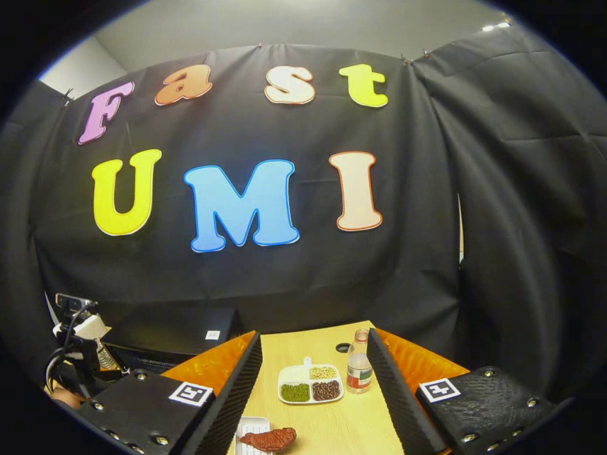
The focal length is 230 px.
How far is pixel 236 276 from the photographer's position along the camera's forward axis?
68.0cm

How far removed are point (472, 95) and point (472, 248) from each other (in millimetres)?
669

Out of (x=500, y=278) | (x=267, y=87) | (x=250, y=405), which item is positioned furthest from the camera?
(x=267, y=87)

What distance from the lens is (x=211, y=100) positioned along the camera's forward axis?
0.63m

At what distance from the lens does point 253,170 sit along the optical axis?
2.190 ft

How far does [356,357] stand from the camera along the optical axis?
1.227 feet

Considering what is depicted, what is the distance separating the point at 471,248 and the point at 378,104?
0.70m

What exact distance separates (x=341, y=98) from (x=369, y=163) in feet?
1.00

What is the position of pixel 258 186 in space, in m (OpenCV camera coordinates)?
(-0.137, -0.142, 0.673)

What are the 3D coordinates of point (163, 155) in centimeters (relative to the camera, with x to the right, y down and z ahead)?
(-46.0, -27.5, 61.2)

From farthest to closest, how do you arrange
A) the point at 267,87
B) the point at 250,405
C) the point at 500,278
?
the point at 267,87
the point at 500,278
the point at 250,405

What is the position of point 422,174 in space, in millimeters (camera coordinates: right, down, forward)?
(436, -228, 741)

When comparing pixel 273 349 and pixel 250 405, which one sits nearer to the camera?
pixel 250 405

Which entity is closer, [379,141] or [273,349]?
[273,349]

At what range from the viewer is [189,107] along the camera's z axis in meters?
0.61

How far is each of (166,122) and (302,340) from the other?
0.96m

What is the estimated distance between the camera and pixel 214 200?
0.65 meters

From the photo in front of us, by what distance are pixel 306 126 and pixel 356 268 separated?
1.851 ft

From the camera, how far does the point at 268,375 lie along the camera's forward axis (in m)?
0.48

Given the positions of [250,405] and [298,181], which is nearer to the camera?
[250,405]

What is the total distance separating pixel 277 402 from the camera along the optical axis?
0.37m

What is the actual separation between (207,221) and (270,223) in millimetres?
194

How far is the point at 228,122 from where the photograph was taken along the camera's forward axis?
643 mm
